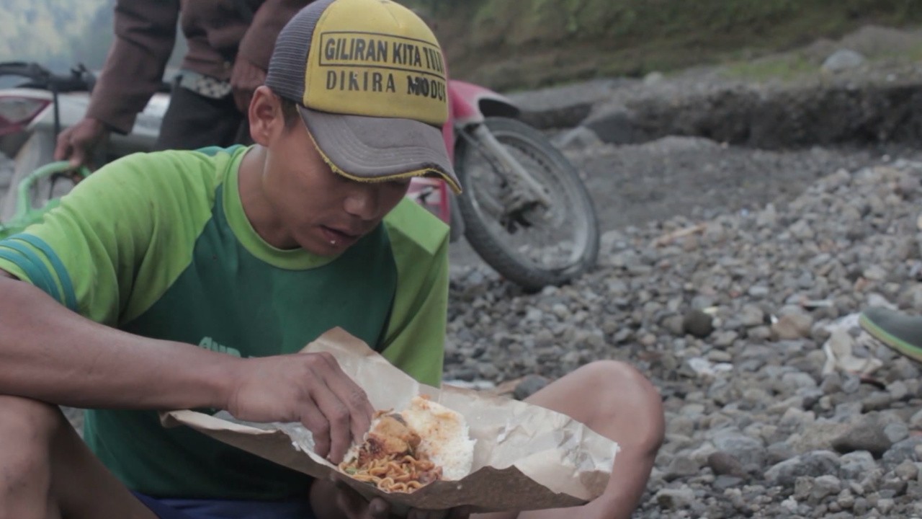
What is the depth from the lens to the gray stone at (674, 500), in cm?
279.5
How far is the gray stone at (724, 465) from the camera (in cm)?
299.2
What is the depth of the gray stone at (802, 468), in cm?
288.3
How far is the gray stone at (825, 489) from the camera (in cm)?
272.5
